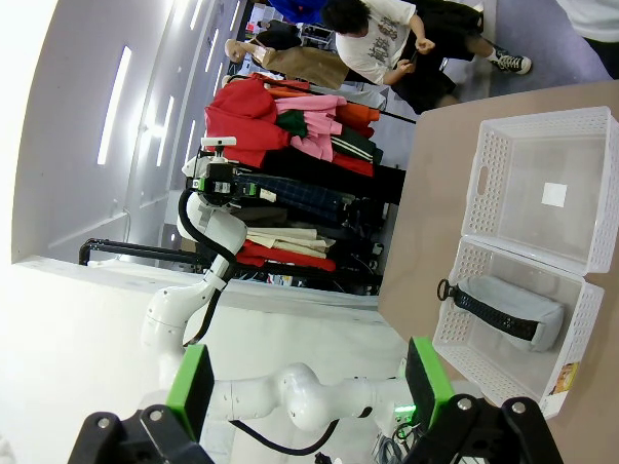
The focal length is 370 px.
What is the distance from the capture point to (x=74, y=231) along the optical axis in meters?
2.525

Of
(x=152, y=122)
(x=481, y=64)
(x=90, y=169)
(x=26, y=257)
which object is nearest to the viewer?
(x=26, y=257)

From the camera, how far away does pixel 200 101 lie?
6.179 m

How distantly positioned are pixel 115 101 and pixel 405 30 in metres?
2.425

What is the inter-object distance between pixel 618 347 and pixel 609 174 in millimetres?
215

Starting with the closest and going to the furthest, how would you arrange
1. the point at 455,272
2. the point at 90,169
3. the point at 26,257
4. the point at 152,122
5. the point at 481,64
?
1. the point at 455,272
2. the point at 26,257
3. the point at 481,64
4. the point at 90,169
5. the point at 152,122

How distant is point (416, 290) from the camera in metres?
0.882

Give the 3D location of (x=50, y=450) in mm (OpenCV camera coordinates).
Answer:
(-1801, 1499, 1813)

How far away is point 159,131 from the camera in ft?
14.749

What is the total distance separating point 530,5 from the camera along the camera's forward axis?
1.545 meters

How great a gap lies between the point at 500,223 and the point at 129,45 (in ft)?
10.854

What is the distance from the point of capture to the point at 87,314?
1754 millimetres

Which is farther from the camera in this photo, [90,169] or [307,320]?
[90,169]

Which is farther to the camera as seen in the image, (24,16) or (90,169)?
(90,169)

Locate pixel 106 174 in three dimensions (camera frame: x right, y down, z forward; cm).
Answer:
(-183.8, -53.7, 301.1)

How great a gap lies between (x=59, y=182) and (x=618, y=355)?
2801 millimetres

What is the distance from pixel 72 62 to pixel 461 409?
2.635 m

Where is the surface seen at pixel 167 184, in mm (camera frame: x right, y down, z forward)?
(-2314, -791, 5776)

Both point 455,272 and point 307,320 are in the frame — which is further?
point 307,320

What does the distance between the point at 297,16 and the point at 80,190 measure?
6.684 ft

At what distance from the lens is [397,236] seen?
3.368ft

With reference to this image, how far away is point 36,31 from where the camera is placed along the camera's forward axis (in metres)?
1.435

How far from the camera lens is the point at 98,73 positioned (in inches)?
90.60
